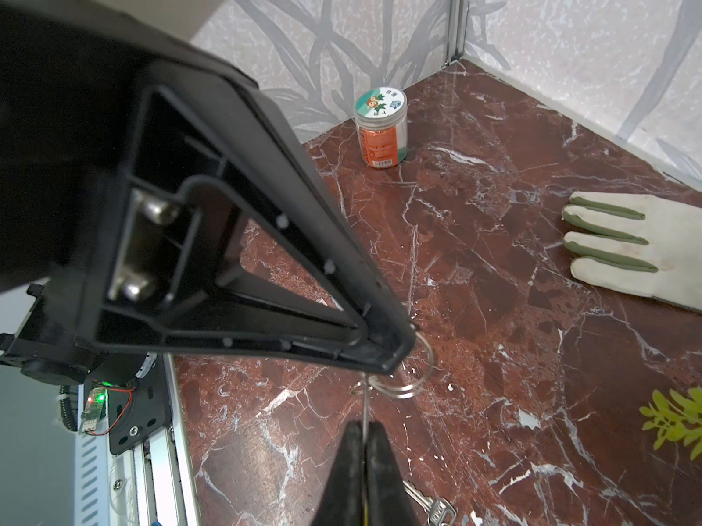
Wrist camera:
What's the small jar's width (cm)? The real width of the small jar is roughly 7.8 cm.
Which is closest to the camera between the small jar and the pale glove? Depth-wise, of the small jar and the pale glove, the nearer is the pale glove.
